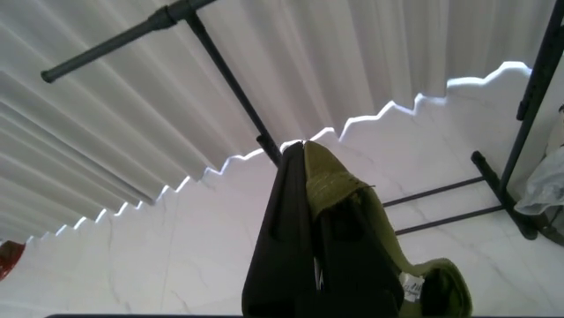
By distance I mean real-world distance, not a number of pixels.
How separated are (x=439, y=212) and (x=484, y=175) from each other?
246 mm

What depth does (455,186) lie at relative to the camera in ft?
4.076

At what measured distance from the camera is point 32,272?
203.5 cm

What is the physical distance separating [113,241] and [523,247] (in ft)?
7.228

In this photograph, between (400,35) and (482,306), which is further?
(400,35)

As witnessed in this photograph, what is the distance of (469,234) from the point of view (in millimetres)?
1123

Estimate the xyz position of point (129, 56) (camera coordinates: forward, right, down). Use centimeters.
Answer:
(123.5, -66.6, -45.6)

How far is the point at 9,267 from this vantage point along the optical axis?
7.086 feet

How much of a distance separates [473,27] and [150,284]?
6.817 ft

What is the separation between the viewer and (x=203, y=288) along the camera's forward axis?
4.718 feet

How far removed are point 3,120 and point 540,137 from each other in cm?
248.3

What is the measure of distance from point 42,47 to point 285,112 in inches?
43.61

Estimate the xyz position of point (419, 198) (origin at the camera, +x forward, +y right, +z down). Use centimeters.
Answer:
(127.5, 61.9, 16.8)

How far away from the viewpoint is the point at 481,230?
1.116m

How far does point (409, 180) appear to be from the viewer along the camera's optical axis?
4.406 ft

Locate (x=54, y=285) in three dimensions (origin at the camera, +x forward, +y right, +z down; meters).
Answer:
(1.868, -1.515, 0.830)

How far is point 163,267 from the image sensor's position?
1.611 metres

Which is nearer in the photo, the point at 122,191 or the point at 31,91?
the point at 31,91

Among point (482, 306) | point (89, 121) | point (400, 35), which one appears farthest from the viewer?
point (89, 121)

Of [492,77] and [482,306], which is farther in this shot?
[492,77]

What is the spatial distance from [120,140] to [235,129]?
63.9cm

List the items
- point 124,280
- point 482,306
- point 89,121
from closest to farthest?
point 482,306
point 89,121
point 124,280

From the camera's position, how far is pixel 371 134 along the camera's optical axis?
61.94 inches
